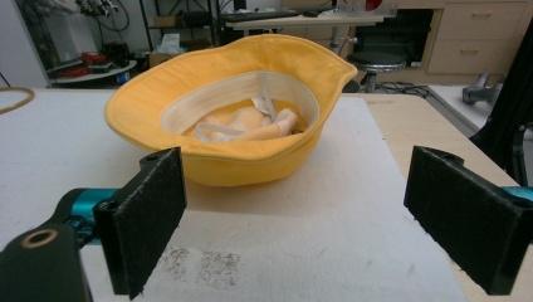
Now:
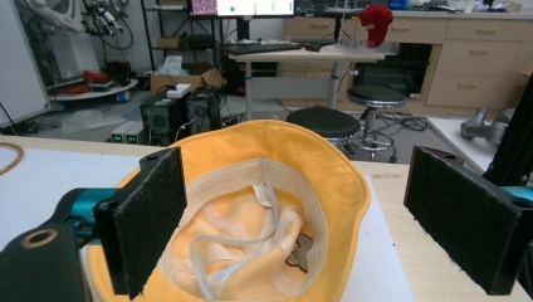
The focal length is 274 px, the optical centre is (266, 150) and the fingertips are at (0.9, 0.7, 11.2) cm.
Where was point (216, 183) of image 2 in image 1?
[217, 93]
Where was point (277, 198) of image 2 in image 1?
[274, 107]
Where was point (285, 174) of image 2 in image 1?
[281, 82]
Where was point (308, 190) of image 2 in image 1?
[302, 88]
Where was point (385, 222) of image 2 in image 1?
[376, 125]
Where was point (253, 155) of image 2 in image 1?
[250, 68]
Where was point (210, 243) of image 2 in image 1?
[213, 132]
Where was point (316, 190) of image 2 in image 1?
[308, 85]
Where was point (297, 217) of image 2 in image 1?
[293, 113]
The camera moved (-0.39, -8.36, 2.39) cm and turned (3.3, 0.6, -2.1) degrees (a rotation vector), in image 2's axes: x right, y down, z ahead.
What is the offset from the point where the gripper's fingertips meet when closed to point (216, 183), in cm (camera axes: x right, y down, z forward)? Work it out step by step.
Match in image 1: (217, 93)
Lens distortion: small
Corrected for the turn = (217, 93) rotated by (-3.3, -0.6, 2.1) degrees = (216, 107)
Parallax in y = 107 - 183 = -76 px
Pixels from centre = 107 - 150 = -43 px
Depth = (focal length × move down - pixels from centre × move ahead) / parallax = (274 × (-8.36) - (-43) × 2.39) / (-76) = (-2290.64 - (-102.77)) / (-76) = -2187.87 / (-76) = 28.8 cm
Right of the camera = (x - centre x) × depth / focal length = (216 - 266) × 28.8 / 274 = -5.3 cm
Down from the camera = (y - centre y) × depth / focal length = (183 - 150) × 28.8 / 274 = 3.5 cm
From the fingertips = (right, down, depth) - fingertips = (-5.3, 3.5, 28.8) - (0.9, 0.7, 11.2) = (-6.2, 2.8, 17.6) cm
Would the fingertips close on that exact spot? no
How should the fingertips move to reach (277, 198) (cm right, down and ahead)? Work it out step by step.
Match in image 1: (274, 107)
Lens distortion: small
Corrected for the turn = (274, 107) rotated by (-3.3, -0.6, 2.1) degrees = (272, 123)
Parallax in y = 123 - 198 = -75 px
Pixels from centre = 123 - 150 = -27 px
Depth = (focal length × move down - pixels from centre × move ahead) / parallax = (274 × (-8.36) - (-27) × 2.39) / (-75) = (-2290.64 - (-64.53)) / (-75) = -2226.11 / (-75) = 29.7 cm
Right of the camera = (x - centre x) × depth / focal length = (277 - 266) × 29.7 / 274 = 1.2 cm
Down from the camera = (y - centre y) × depth / focal length = (198 - 150) × 29.7 / 274 = 5.2 cm
From the fingertips = (right, down, depth) - fingertips = (1.2, 5.2, 29.7) - (0.9, 0.7, 11.2) = (0.3, 4.5, 18.5) cm
Would the fingertips close on that exact spot? no
